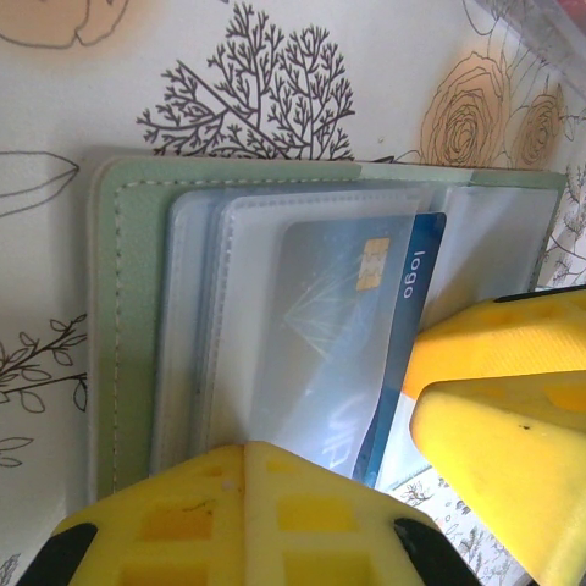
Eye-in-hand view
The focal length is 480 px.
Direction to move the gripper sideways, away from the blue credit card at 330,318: left.
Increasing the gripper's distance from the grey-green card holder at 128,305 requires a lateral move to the right.
